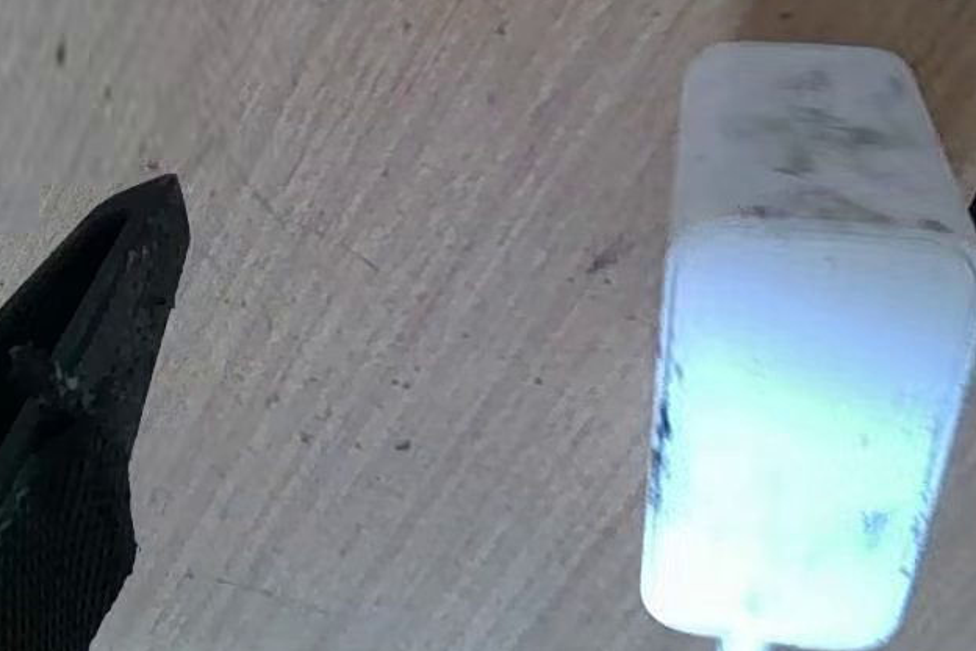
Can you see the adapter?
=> Yes
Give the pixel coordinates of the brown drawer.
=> I can't tell, because I don't see any brown drawer.
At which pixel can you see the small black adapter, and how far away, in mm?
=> The camera can't see the small black adapter from here.
